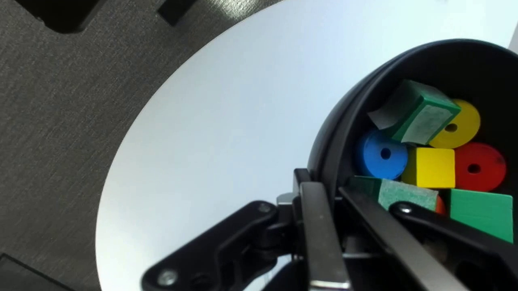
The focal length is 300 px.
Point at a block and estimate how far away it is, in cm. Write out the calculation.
Location: (435, 167)
Edges: (406, 167), (454, 169)
Span in the image = sqrt((454 - 406)^2 + (169 - 167)^2) = 48 px
Physical span ≈ 2.8 cm
Depth = focal length * physical span / span in the image = 300 * 2.8 / 48 = 17.5 cm
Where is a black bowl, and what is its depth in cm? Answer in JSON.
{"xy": [481, 69], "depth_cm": 17.2}
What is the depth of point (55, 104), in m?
1.146
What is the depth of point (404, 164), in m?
0.189
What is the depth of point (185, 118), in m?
0.438
